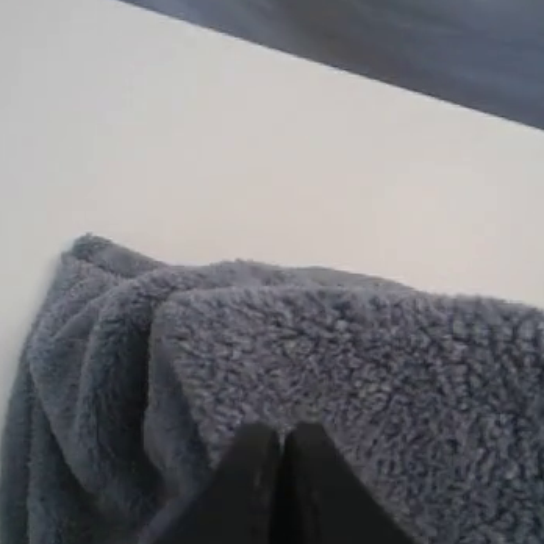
Query: Tell me the sideways distance I'd have to cover to line up with the towel at (443, 383). I need it in millimeters. A rough figure will do.
Result: 32 mm right
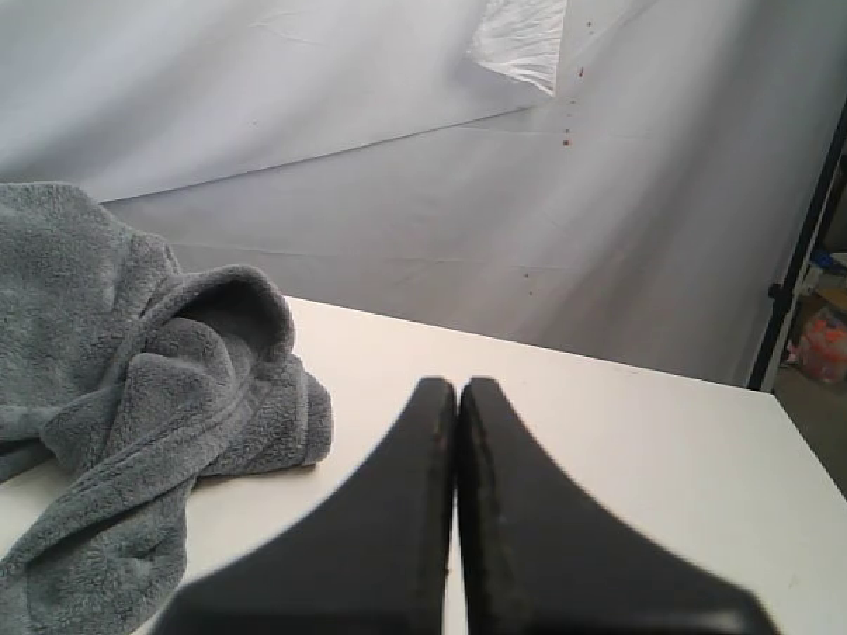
Query: Tell me the sideways distance I'd have to cover to line up with the towel at (125, 367). I need it in millimeters. A rough figure will do.
Result: 204 mm left
